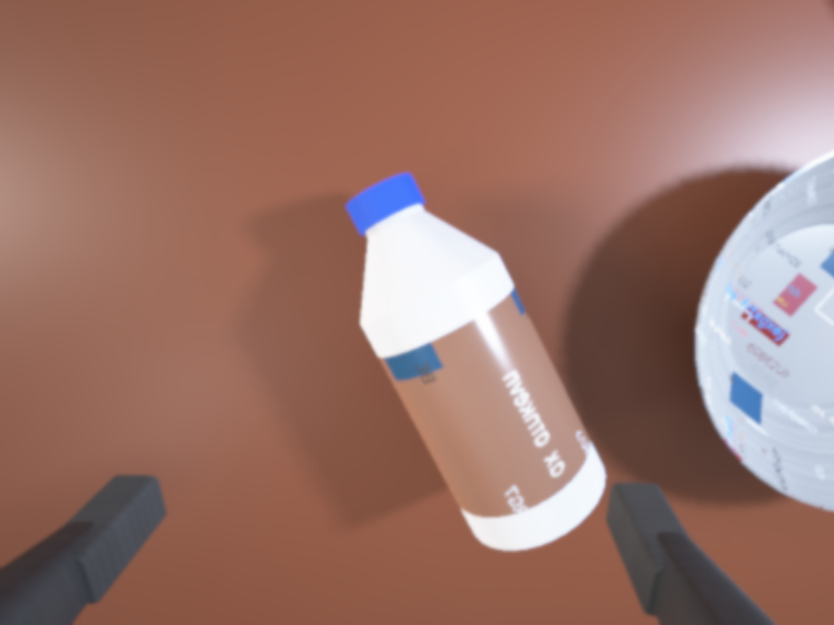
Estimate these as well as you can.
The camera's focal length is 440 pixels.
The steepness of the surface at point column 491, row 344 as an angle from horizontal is 27°.
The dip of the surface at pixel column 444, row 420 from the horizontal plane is 27°.
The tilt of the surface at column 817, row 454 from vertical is 44°.
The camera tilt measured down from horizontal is 78°.
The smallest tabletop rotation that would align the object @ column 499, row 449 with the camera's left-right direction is 62°.
